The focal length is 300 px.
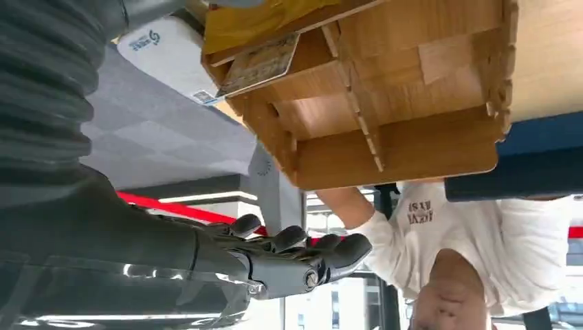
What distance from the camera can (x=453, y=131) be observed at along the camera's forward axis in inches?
11.02

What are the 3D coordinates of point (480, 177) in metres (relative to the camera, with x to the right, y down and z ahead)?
(0.295, 0.017, 0.462)

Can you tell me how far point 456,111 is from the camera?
285 mm

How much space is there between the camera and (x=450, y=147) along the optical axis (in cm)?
27.7

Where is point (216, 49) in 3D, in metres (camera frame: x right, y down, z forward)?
(-0.060, -0.093, 0.235)

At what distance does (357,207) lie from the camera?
78.9 cm

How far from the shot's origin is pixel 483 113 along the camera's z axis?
0.894ft

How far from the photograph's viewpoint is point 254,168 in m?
1.588

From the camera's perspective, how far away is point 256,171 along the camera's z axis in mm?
1577

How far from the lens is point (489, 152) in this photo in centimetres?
26.0

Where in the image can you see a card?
(260, 63)

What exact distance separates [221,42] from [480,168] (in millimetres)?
244
